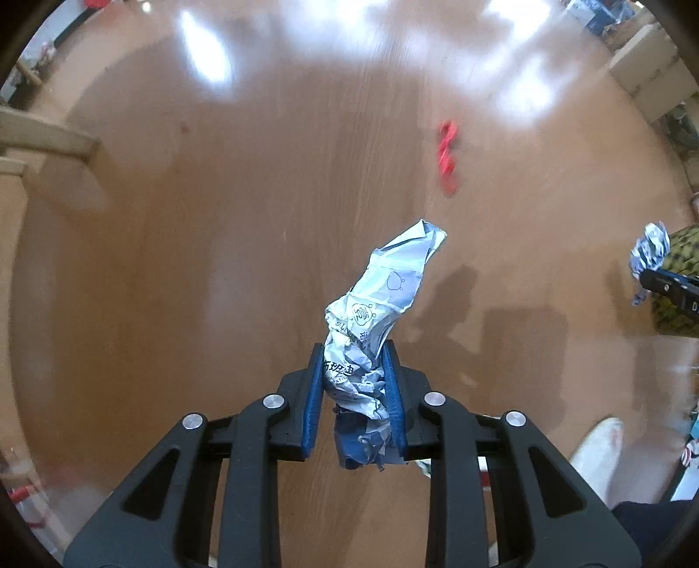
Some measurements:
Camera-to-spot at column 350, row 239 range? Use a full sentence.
From the viewpoint of this photo, the spot at column 350, row 239 is 213 millimetres away.
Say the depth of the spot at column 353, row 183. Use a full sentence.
Measured from the camera, the spot at column 353, row 183 is 218 millimetres away.
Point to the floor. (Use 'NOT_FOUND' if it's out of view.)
column 219, row 219
